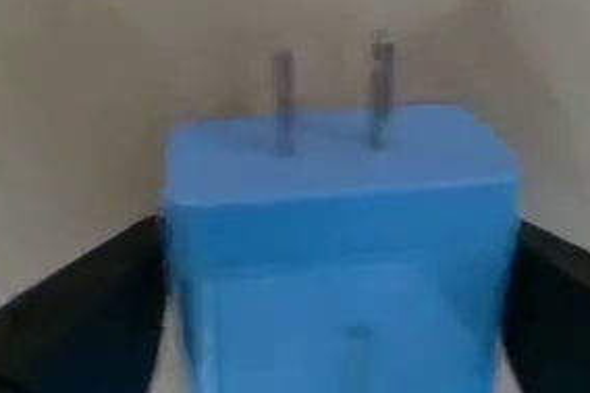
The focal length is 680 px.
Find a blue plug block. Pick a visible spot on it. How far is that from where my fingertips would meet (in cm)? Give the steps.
Where the fingertips would meet: pixel (337, 247), depth ~ 10.9 cm
Blue plug block: pixel (341, 283), depth ~ 8.6 cm
Forward = object depth - fingertip depth = 8.6 - 10.9 = -2.3 cm
Right of the fingertips ~ -0.2 cm
Down from the fingertips ~ 0.1 cm
Straight-line distance = sqrt(forward**2 + right**2 + down**2) = sqrt((-2.3)**2 + (-0.2)**2 + 0.1**2) = 2.3 cm
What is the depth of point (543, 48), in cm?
10.7
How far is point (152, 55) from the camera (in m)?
0.101
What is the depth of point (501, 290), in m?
0.089
